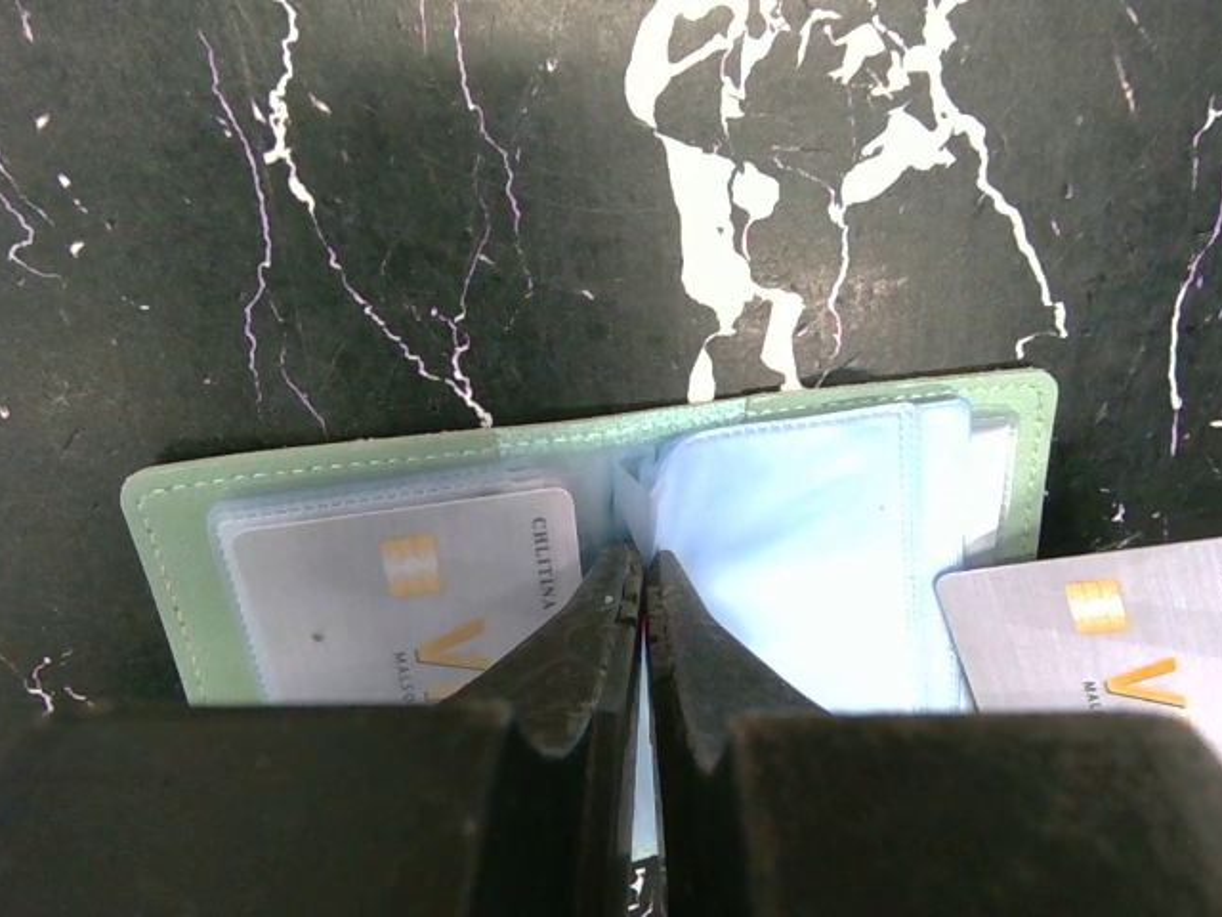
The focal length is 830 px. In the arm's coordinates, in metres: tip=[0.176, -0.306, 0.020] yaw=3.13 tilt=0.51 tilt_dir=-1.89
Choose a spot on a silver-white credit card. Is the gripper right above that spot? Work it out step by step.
Silver-white credit card: pixel (1148, 629)
Going straight down, the gripper lands at: (636, 553)
Error right in the image ≈ 0.086 m
Error up in the image ≈ -0.008 m
Image right, in the arm's axes = (cos(yaw), sin(yaw)) = (cos(3.13), sin(3.13)) = (-1.000, 0.012)
Image up, in the arm's axes = (-sin(yaw), cos(yaw)) = (-0.012, -1.000)
Move = error right * image right + error up * image up = 0.086 * (-1.000, 0.012) + (-0.008) * (-0.012, -1.000) = (-0.086, 0.009) m
Target = tip + move = (0.176, -0.306) + (-0.086, 0.009) = (0.090, -0.297) m
Length of the move = sqrt((-0.086)^2 + 0.009^2) = 0.086 m
Lined up (within 0.02 m)? 0.086 >= 0.02, so no
